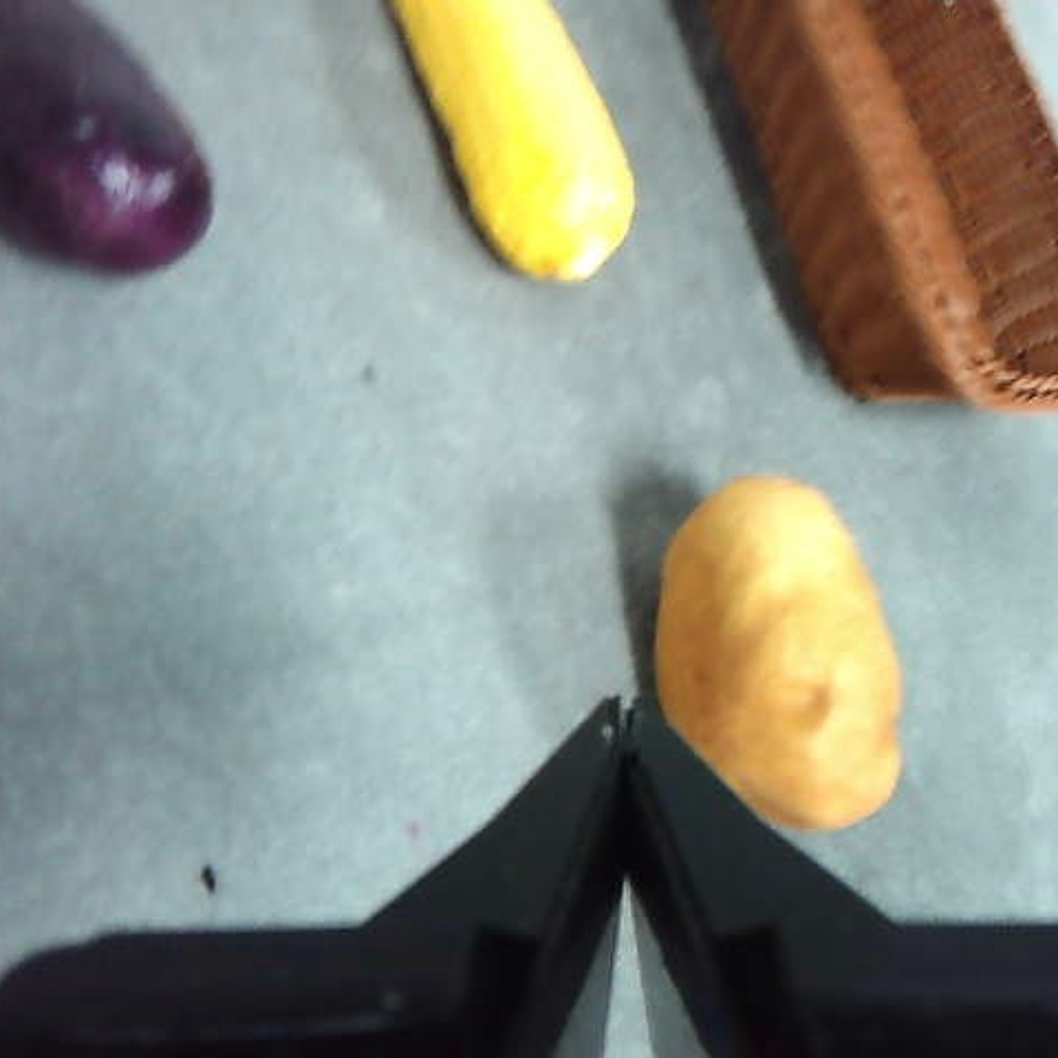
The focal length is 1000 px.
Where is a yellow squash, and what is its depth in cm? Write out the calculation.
Position in the image: (514, 131)
Endpoints: (449, 155), (600, 97)
Apparent span = √((600 − 449)² + (155 − 97)²) = 162 px
Real span ≈ 4.7 cm
Depth = focal length × real span / apparent span = 1000 × 4.7 / 162 = 29.0 cm
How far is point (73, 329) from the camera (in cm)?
20.6
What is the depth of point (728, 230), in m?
0.379
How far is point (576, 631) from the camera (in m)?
0.264
